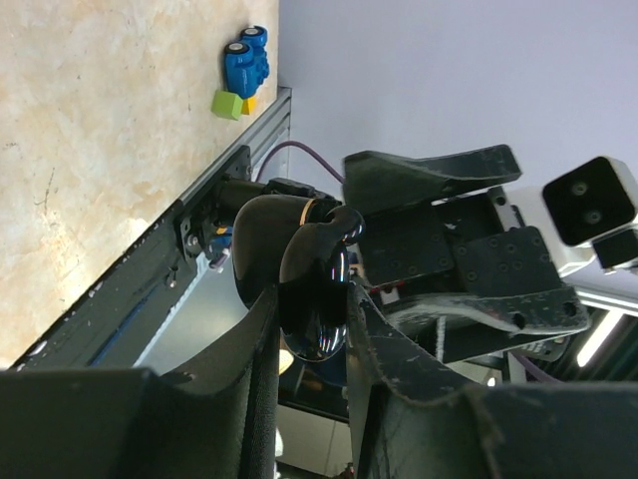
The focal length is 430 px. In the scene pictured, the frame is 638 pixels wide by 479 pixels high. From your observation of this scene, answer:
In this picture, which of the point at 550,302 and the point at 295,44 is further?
the point at 295,44

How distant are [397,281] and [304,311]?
4.48 inches

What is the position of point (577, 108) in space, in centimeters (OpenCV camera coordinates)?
(40.0, -20.3, 66.5)

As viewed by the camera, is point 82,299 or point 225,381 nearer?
point 225,381

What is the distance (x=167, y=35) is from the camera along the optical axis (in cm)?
38.0

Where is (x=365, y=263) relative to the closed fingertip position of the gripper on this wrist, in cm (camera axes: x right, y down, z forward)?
(2.7, -0.6, 8.8)

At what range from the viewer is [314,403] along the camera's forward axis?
412.9cm

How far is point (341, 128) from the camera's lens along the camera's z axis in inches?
31.06

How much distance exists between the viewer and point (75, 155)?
304 millimetres

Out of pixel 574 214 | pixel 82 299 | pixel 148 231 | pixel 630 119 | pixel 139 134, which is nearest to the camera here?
pixel 574 214

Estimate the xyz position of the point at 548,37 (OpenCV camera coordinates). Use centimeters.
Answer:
(33.1, -29.1, 61.8)

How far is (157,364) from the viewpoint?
486 millimetres

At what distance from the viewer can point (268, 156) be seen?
2.357 feet

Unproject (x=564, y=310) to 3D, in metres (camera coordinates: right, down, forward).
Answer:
(0.124, 0.036, 0.218)

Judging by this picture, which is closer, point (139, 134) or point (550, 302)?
point (550, 302)

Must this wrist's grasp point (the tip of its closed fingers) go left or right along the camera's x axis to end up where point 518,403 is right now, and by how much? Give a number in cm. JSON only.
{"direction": "right", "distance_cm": 1.7}

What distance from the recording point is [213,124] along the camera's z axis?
1.667 ft

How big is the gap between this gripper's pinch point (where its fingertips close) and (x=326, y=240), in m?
0.024

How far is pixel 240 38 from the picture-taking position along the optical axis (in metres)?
0.525

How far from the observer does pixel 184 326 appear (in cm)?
53.9

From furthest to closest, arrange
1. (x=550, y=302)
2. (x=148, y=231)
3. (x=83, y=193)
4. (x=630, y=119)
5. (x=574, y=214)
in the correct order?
(x=630, y=119) → (x=148, y=231) → (x=83, y=193) → (x=574, y=214) → (x=550, y=302)

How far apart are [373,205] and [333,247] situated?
9.7 centimetres

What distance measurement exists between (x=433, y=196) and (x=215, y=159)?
1.191 ft

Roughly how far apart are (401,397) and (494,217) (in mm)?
217

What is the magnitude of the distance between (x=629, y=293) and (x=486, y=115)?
459 millimetres

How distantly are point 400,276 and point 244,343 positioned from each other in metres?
0.155

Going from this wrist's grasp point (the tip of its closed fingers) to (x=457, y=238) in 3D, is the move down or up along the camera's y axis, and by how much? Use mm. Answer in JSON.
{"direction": "up", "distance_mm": 20}
